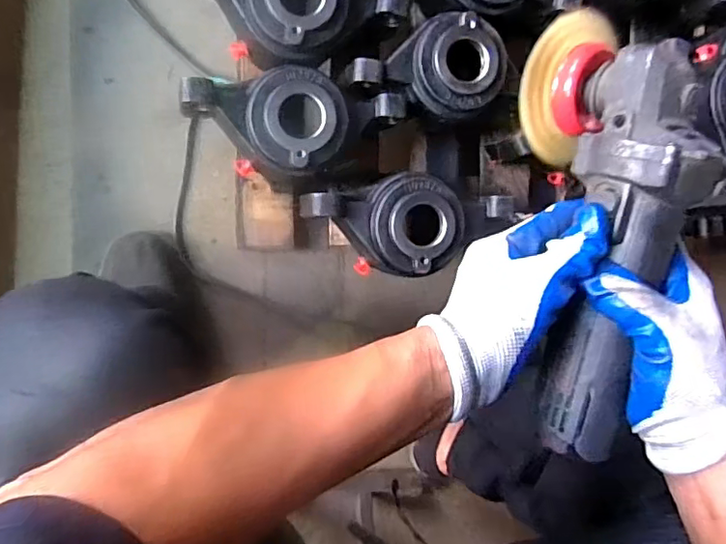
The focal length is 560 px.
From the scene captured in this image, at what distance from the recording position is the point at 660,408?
0.361 metres

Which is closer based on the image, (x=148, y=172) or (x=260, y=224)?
(x=260, y=224)

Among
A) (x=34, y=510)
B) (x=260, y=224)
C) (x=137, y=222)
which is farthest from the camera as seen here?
(x=137, y=222)

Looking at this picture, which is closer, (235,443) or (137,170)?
(235,443)

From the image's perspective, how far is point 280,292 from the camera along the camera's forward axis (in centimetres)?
74.9

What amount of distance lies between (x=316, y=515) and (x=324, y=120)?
1.835 ft

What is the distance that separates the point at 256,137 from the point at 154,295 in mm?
191

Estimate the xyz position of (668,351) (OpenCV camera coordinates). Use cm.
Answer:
(17.6, 4.5, 34.1)

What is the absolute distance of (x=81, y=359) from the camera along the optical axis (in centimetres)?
26.4

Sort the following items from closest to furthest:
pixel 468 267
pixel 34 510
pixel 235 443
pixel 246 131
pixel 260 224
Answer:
pixel 34 510 < pixel 235 443 < pixel 468 267 < pixel 246 131 < pixel 260 224

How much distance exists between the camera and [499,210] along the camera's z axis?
62.9 centimetres

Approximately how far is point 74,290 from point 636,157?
327mm

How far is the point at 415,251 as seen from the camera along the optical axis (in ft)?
1.939

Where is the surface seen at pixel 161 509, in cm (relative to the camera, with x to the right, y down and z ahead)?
(-8.1, 9.5, 22.1)

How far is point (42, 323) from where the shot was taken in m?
0.262

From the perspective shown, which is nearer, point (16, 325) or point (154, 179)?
point (16, 325)

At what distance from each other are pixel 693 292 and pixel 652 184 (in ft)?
0.273

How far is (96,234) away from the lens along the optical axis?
0.676 meters

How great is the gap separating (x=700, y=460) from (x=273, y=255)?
517 millimetres

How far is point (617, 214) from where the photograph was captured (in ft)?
1.168

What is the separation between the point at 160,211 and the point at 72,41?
0.232 m

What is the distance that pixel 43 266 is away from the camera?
0.658 meters

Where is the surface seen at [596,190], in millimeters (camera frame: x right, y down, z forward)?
(148, -53, 367)
